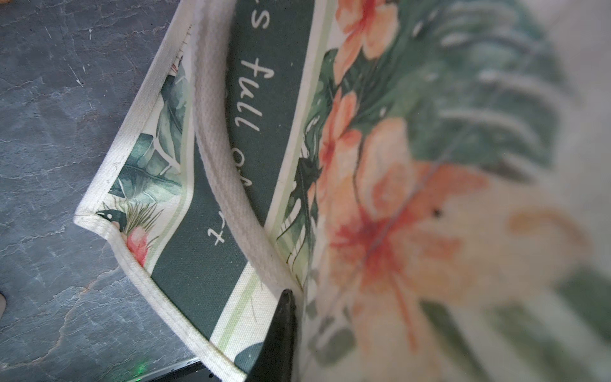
Point column 118, row 67 has a depth from the camera of 21.1 centimeters.
Looking through the camera, point column 228, row 347 is about 14.9 centimeters away.
The segment joining point column 274, row 357 and point column 118, row 67 has a length of 27.8 centimeters.
The direct distance between point column 228, row 347 and point column 130, row 33 works out to 28.0 centimeters.
Measured point to point, point column 205, row 196 and point column 172, row 98 are 8.8 centimeters apart.
From where the picture was taken, point column 172, row 98 is about 17.9 centimeters away.
Point column 130, row 33 and point column 182, row 153 differ in depth, and the closer of them is point column 182, row 153.
Between point column 205, row 196 and point column 274, row 357, the lens is nearest to point column 274, row 357.
